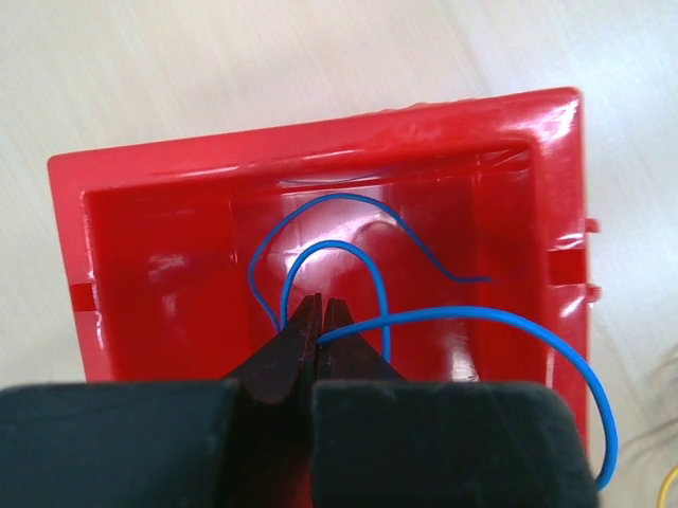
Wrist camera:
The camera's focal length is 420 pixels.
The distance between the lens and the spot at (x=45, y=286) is 19.4 cm.
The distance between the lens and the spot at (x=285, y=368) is 8.4 cm.
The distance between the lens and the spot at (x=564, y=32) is 14.6 cm.
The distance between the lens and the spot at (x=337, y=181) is 15.4 cm.
